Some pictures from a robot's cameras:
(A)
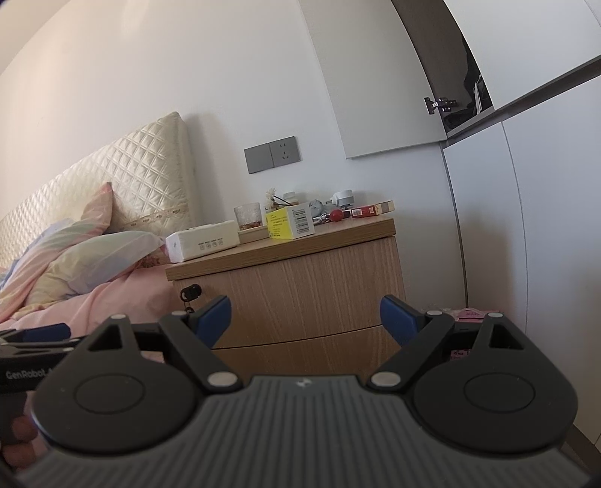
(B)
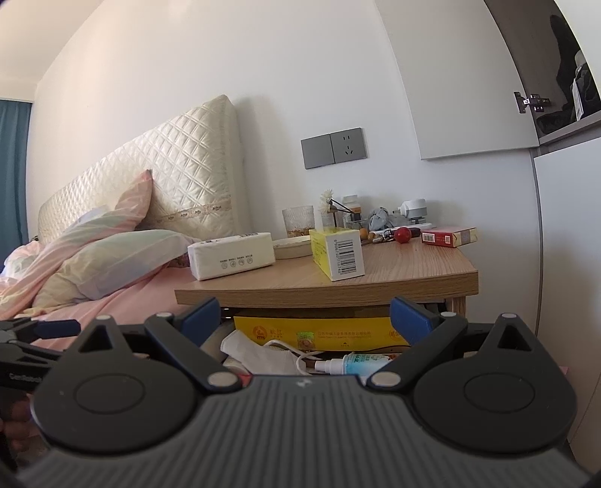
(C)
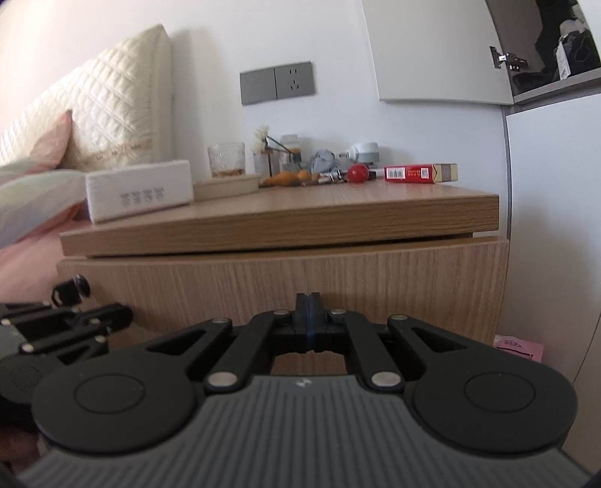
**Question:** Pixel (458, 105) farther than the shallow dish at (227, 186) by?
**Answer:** The depth of pixel (458, 105) minus the depth of the shallow dish at (227, 186) comes out to 5.9 inches.

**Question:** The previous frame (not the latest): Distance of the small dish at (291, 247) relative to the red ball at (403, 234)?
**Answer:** The straight-line distance between the red ball at (403, 234) and the small dish at (291, 247) is 8.3 inches.

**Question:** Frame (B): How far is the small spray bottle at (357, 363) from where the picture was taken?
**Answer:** The picture puts the small spray bottle at (357, 363) at a depth of 12.1 inches.

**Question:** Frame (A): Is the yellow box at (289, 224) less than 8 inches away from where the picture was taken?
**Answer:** no

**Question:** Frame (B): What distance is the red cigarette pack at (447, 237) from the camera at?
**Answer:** Along the camera's viewing axis, the red cigarette pack at (447, 237) is 14.7 inches out.

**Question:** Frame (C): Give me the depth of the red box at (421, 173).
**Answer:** The camera is separated from the red box at (421, 173) by 11.7 inches.

